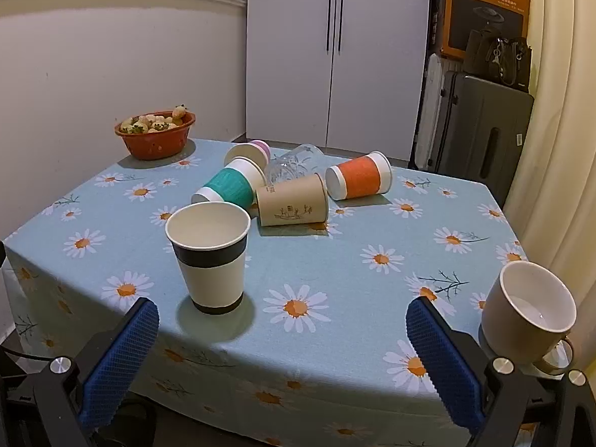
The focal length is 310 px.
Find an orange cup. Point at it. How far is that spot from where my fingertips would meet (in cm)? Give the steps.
Where the fingertips would meet: pixel (282, 302), depth ~ 12.9 cm
Orange cup: pixel (366, 175), depth ~ 46.6 cm
Forward = object depth - fingertip depth = 46.6 - 12.9 = 33.7 cm
Right of the fingertips ~ 13.2 cm
Down from the fingertips ~ -10.0 cm
Total distance = sqrt(forward**2 + right**2 + down**2) = sqrt(33.7**2 + 13.2**2 + (-10.0)**2) = 37.5 cm
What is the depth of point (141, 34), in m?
0.876
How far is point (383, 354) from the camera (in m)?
0.251
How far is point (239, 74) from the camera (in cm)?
169.7
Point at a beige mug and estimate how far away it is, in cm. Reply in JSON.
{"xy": [520, 330], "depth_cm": 19.4}
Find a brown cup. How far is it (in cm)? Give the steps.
Location: (299, 201)
Edges: (258, 205), (327, 196)
Size in pixels = sqrt((327 - 258)**2 + (205 - 196)**2) = 70 px
Actual size ~ 8.9 cm
Distance from the camera = focal length * actual size / size in pixels = 310 * 8.9 / 70 = 39.4 cm
